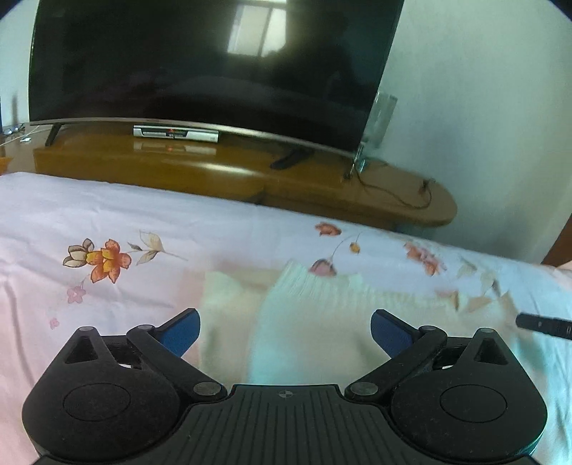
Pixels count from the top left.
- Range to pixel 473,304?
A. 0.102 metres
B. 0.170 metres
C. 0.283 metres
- C. 0.283 metres
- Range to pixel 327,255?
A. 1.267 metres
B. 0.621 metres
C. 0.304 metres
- C. 0.304 metres
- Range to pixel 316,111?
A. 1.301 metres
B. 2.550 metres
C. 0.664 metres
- C. 0.664 metres
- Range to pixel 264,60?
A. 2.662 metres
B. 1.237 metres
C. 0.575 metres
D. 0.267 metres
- C. 0.575 metres
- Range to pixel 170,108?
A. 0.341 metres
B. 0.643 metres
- B. 0.643 metres
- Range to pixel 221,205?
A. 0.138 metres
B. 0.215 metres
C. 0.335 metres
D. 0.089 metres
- C. 0.335 metres
